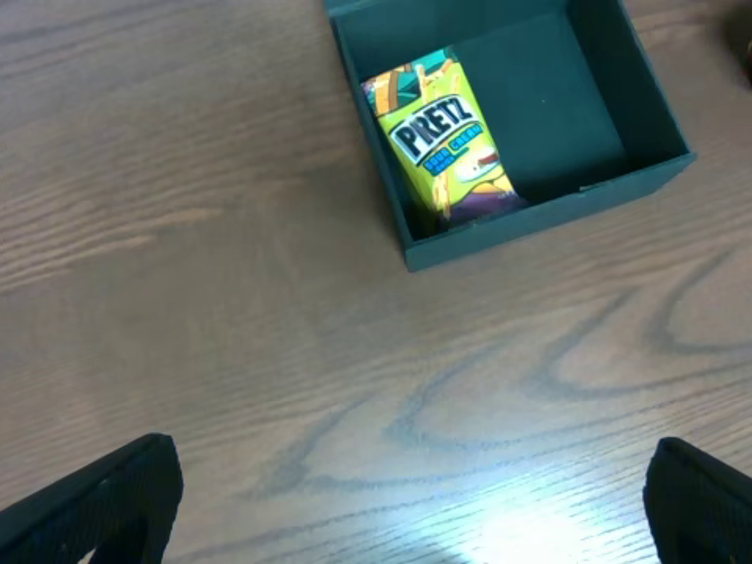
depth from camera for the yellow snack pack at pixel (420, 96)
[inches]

Approx. 15.5 inches

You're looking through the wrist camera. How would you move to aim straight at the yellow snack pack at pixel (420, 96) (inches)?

Right by 0.4 inches, then up by 1.1 inches

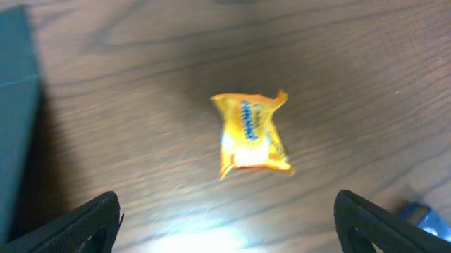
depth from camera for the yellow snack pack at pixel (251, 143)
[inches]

Approx. 7.1 inches

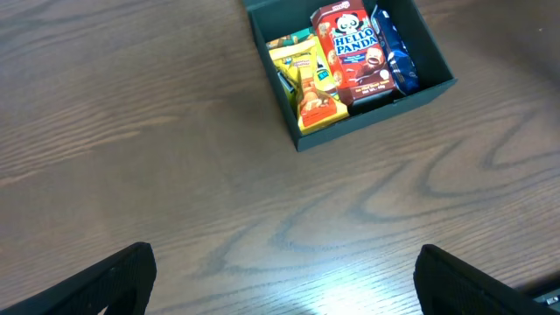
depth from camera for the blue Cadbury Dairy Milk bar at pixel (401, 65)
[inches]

Approx. 15.0 inches

